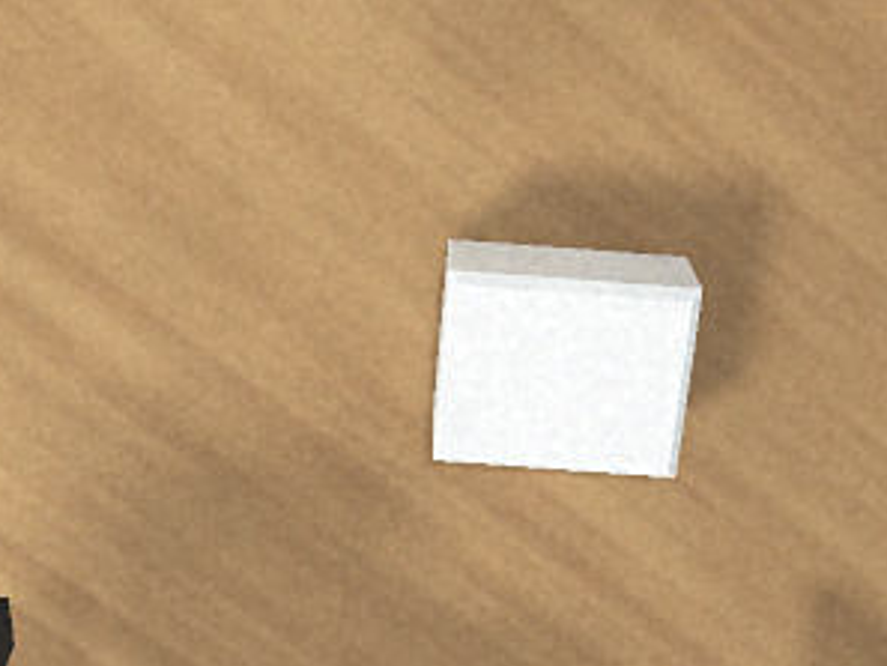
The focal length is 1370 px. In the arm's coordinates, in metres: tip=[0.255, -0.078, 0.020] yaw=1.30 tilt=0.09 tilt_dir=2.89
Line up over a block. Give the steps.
Block: pixel (565, 356)
Spot straight below the gripper: (496, 396)
Gap right in the image ≈ 0.009 m
Gap up in the image ≈ 0.006 m
Image right, in the arm's axes = (cos(yaw), sin(yaw)) = (cos(1.30), sin(1.30)) = (0.267, 0.964)
Image up, in the arm's axes = (-sin(yaw), cos(yaw)) = (-0.964, 0.267)
Move = gap right · image right + gap up · image up = 0.009 · (0.267, 0.964) + 0.006 · (-0.964, 0.267) = (-0.003, 0.010) m
New position = tip + move = (0.255, -0.078) + (-0.003, 0.010) = (0.252, -0.068) m
Length of the move = √((-0.003)² + 0.010²) = 0.010 m
Lined up before the move (within 0.02 m)? 0.010 < 0.02, so yes
